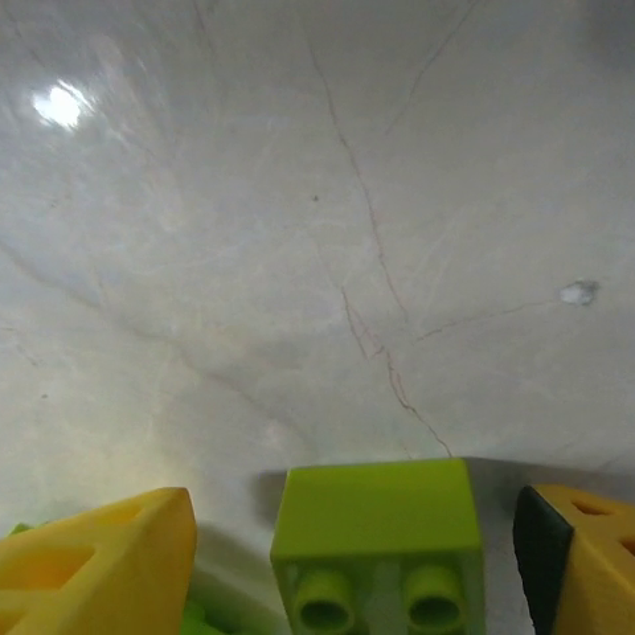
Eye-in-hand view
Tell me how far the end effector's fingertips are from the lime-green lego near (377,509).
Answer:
I estimate 12 mm.
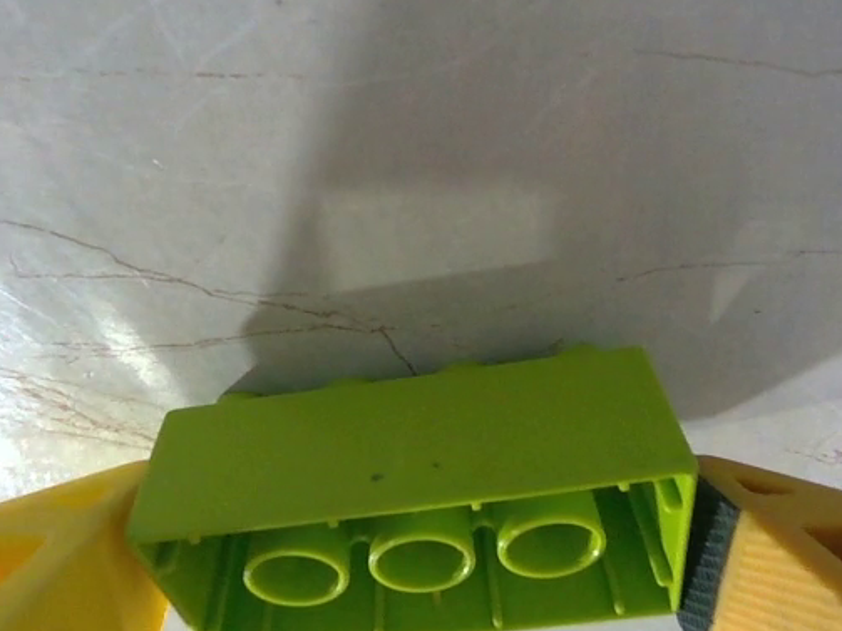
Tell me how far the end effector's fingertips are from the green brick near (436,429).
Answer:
I estimate 19 mm.
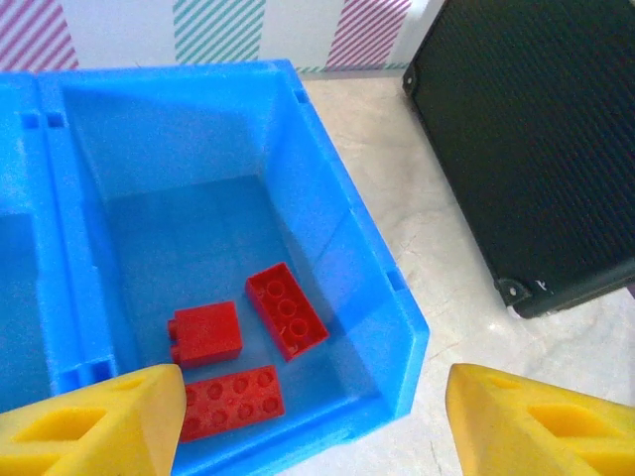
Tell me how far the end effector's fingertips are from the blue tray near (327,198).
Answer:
I estimate 166 mm.
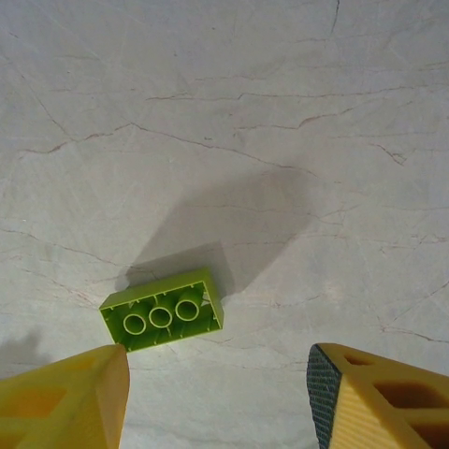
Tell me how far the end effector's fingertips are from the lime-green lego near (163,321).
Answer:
I estimate 122 mm.
